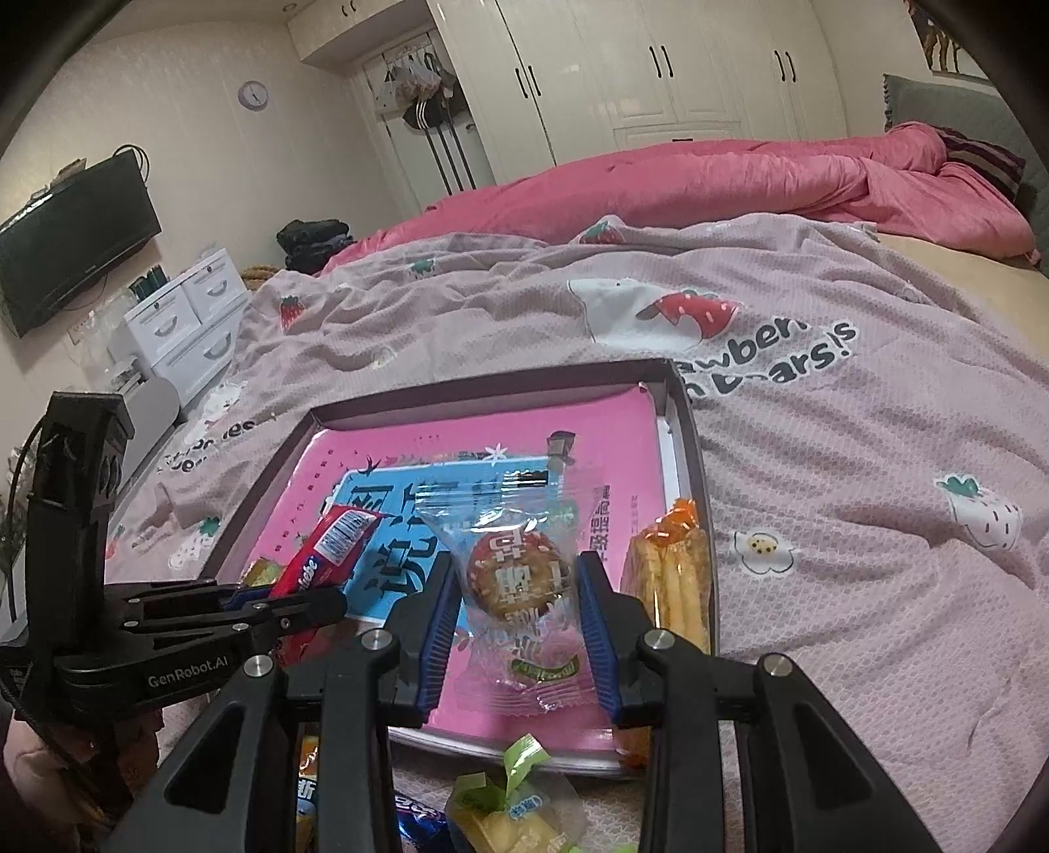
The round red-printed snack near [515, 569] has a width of 30mm.
